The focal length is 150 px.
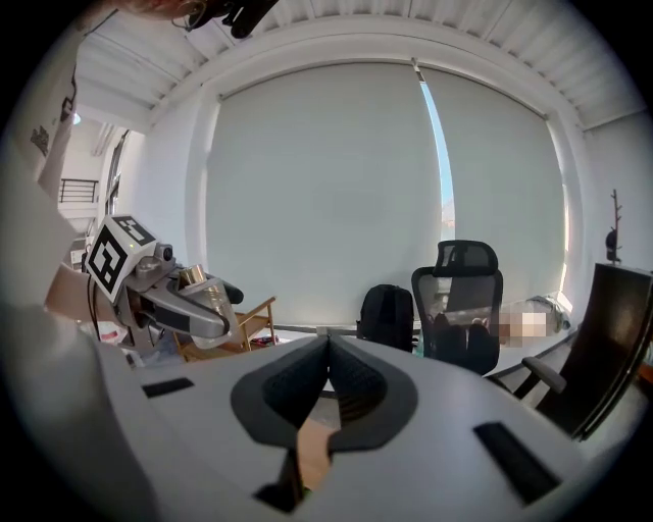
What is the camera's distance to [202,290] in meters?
0.148

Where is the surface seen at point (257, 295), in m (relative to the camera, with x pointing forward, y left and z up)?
(1.065, 0.522, -0.251)

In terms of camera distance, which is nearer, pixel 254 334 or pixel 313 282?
pixel 254 334

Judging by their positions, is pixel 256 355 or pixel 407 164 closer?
pixel 256 355

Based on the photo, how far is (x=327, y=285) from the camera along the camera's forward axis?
3.273 feet

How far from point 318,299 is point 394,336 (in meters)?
0.532

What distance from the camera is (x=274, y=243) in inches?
39.13

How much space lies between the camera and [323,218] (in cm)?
93.7

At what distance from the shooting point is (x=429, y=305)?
63.9 cm

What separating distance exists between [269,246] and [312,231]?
0.311 metres

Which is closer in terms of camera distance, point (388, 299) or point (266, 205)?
point (388, 299)

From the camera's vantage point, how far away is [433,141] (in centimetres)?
76.8

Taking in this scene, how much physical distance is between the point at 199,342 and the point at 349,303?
0.925m

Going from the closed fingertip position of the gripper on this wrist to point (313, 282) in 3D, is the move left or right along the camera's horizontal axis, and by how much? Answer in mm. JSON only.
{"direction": "left", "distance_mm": 90}

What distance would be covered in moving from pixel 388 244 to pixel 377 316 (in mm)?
440

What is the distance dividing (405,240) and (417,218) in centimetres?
15.9

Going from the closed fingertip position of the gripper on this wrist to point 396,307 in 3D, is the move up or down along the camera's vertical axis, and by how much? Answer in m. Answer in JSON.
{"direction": "down", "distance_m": 0.205}

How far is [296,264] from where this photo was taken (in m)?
0.998

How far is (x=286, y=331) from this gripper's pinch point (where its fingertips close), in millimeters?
1216

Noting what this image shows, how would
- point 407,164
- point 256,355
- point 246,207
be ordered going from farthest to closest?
1. point 246,207
2. point 407,164
3. point 256,355

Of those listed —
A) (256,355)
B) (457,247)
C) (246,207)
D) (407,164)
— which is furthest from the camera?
(246,207)

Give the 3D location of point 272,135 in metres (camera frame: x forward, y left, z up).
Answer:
(0.891, 0.398, 0.904)

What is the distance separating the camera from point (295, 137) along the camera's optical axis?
876 mm

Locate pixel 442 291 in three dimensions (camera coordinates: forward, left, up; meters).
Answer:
(0.641, -0.548, -0.145)

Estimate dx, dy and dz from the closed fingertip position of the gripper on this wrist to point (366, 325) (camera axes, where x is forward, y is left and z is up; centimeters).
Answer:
(73.3, -22.7, -32.0)

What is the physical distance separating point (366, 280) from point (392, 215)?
1.440 ft

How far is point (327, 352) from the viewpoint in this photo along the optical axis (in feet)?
0.329
